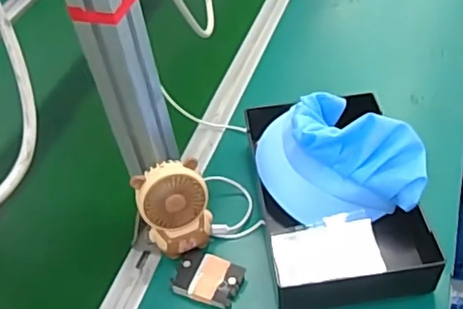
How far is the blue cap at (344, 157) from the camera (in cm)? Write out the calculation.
Edges: (254, 159), (426, 159)
Real size ≈ 19.2 cm
Size in pixels = 426 - 254 = 172 px
Focal length ≈ 560 px
Depth = focal length × real size / size in pixels = 560 × 19.2 / 172 = 62.5 cm
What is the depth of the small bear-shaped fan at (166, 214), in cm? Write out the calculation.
Edges: (158, 163), (191, 250)
Real size ≈ 9.6 cm
Size in pixels = √((191 - 158)² + (250 - 163)²) = 93 px
Depth = focal length × real size / size in pixels = 560 × 9.6 / 93 = 57.8 cm
